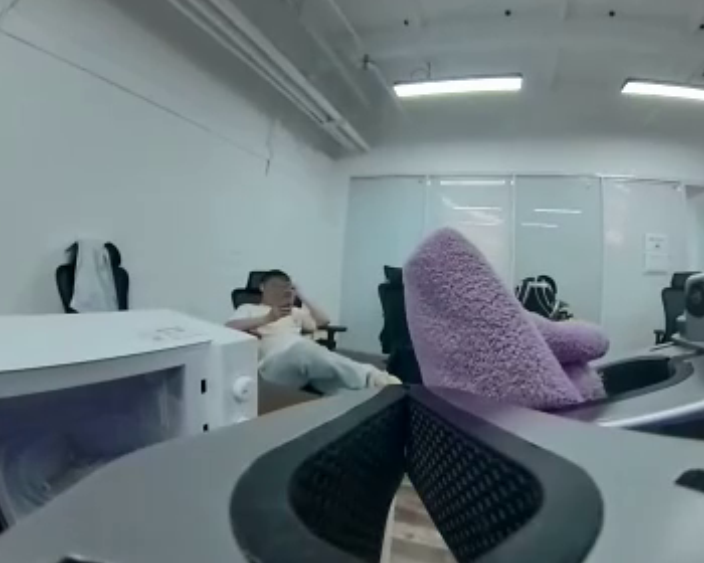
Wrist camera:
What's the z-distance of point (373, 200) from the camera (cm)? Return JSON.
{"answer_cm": 396.0}
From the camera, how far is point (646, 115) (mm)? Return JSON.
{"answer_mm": 2381}
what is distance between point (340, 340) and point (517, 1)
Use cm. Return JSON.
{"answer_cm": 442.9}
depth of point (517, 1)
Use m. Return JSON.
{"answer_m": 1.879}
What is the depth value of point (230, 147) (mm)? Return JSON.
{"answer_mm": 2522}
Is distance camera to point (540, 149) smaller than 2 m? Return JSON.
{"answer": false}
